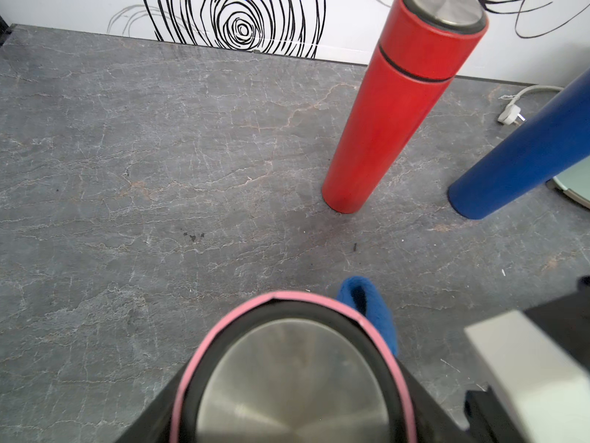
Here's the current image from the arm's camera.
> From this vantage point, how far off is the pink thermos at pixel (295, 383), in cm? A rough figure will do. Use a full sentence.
The pink thermos at pixel (295, 383) appears at a camera distance of 7 centimeters.
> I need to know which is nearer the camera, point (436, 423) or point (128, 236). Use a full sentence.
Comparing point (436, 423) with point (128, 236), the nearer to the camera is point (436, 423).
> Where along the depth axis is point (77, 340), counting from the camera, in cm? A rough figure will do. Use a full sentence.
Relative to the camera, point (77, 340) sits at a depth of 25 centimeters.
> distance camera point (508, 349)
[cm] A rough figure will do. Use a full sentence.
The range from the camera to point (508, 349) is 9 centimeters.
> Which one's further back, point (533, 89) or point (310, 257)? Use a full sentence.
Of point (533, 89) and point (310, 257), the more distant from the viewpoint is point (533, 89).
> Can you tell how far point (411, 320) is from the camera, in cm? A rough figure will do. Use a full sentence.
From where the picture was taken, point (411, 320) is about 30 centimeters away.
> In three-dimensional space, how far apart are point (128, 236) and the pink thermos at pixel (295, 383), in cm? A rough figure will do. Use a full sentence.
distance from point (128, 236) to the pink thermos at pixel (295, 383) is roughly 31 centimeters
